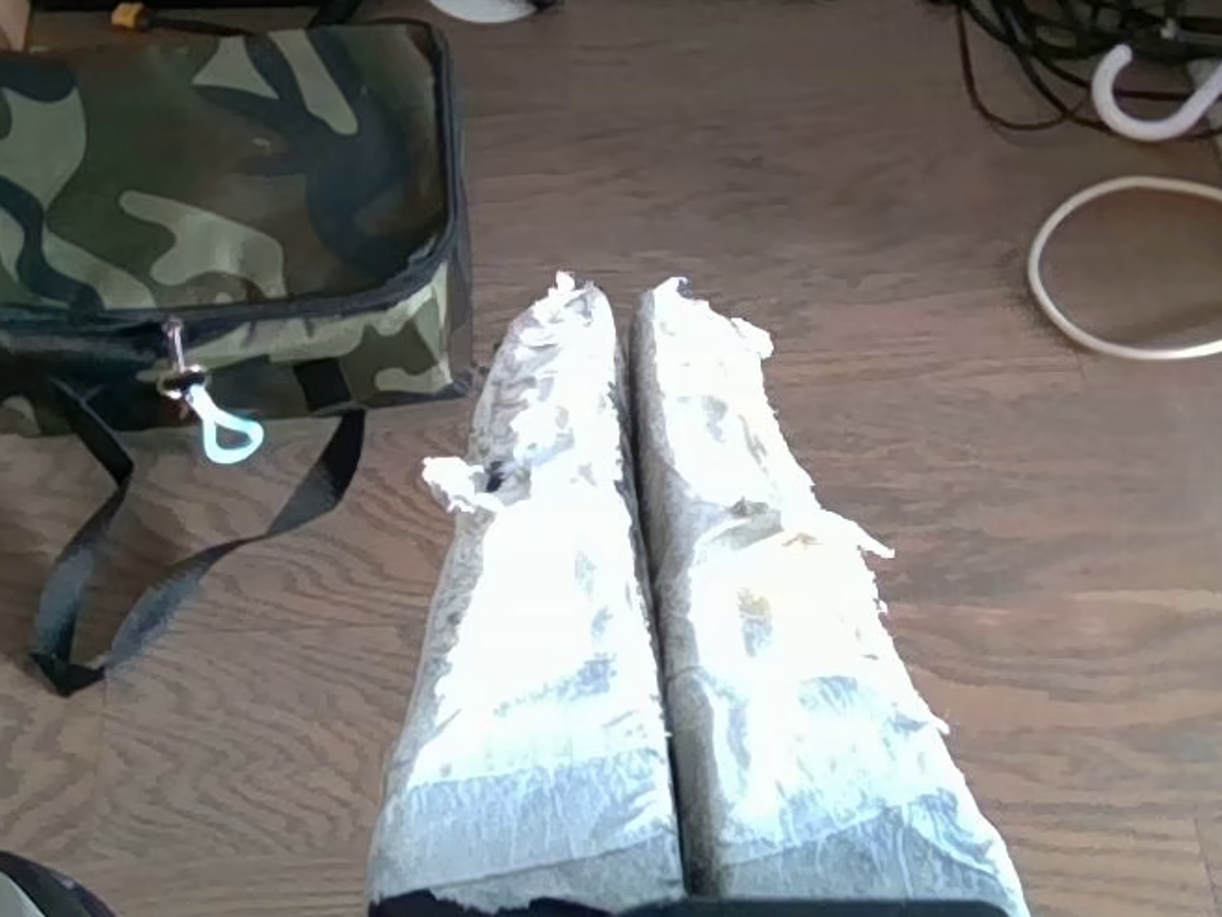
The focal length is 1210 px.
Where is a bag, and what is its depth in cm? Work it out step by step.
Pixel: (179, 240)
Endpoints: (151, 35), (215, 563)
Span in the image = sqrt((215 - 151)^2 + (563 - 35)^2) = 532 px
Physical span: about 32.0 cm
Distance from the camera = focal length * physical span / span in the image = 1210 * 32.0 / 532 = 72.8 cm
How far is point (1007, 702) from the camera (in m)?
0.684
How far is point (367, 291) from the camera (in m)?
0.648
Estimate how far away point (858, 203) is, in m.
0.842
